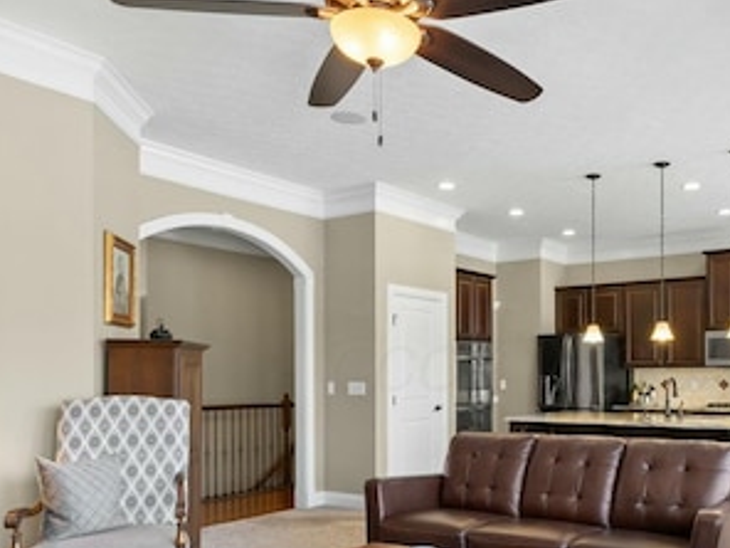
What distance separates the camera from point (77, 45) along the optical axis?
436 cm

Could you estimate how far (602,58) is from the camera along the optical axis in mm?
4004

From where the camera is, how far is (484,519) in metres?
4.01

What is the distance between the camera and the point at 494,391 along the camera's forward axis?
29.5 ft

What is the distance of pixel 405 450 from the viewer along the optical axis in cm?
706

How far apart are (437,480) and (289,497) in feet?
11.5

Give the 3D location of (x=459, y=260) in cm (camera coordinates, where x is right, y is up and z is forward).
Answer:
(120, 15, 924)

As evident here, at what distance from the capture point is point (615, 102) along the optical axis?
4612 mm

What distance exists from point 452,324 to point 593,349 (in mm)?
2066

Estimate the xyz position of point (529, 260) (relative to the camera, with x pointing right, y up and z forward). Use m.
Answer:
(2.11, 0.16, 9.43)

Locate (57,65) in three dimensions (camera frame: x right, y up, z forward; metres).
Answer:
(-1.56, 1.06, 4.42)

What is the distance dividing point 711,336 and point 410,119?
196 inches

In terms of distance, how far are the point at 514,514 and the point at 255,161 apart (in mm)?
3533

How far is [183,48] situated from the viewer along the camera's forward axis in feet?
14.0

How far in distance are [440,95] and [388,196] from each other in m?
2.36

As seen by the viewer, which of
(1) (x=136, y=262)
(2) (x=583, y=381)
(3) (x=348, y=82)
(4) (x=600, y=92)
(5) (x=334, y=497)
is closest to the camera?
(3) (x=348, y=82)

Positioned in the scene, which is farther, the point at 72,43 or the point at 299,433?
the point at 299,433

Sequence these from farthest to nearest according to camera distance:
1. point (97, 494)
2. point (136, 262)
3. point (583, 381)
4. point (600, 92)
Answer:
point (583, 381) > point (136, 262) > point (600, 92) > point (97, 494)

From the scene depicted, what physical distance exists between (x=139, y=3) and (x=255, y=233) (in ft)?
13.2

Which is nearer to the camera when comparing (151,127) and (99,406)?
(99,406)

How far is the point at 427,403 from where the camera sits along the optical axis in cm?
739

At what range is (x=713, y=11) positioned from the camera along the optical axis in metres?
3.41

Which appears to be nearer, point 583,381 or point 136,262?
point 136,262
